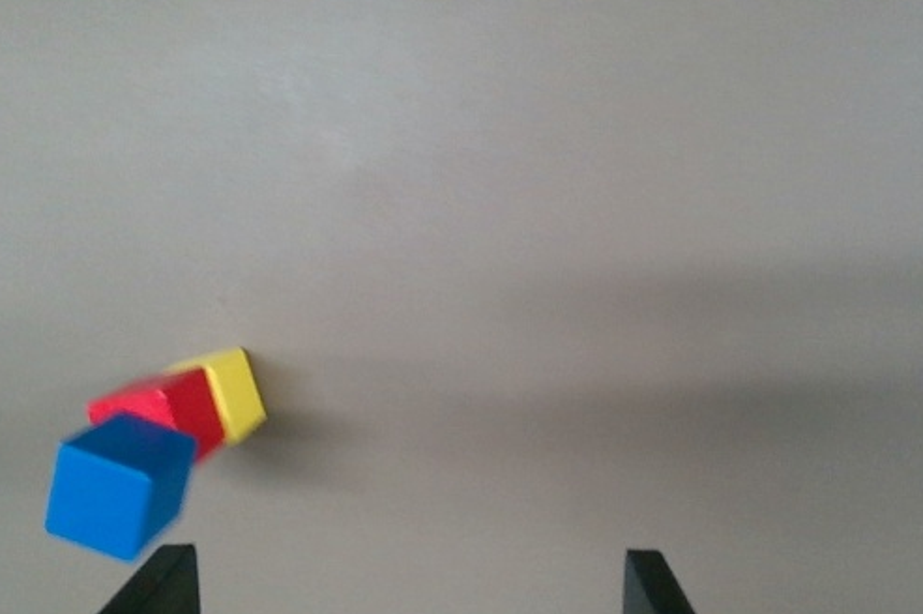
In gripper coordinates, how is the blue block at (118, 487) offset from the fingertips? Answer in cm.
15.4cm left, 4.8cm down, 17.7cm forward

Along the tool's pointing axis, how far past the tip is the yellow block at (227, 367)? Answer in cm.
Approx. 29.0cm

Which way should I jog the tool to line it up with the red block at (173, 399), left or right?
Left

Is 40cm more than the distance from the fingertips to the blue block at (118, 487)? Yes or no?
Yes

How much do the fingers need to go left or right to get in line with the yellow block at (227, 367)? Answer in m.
0.136m left

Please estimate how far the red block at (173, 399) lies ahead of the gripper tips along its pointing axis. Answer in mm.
Approx. 228mm

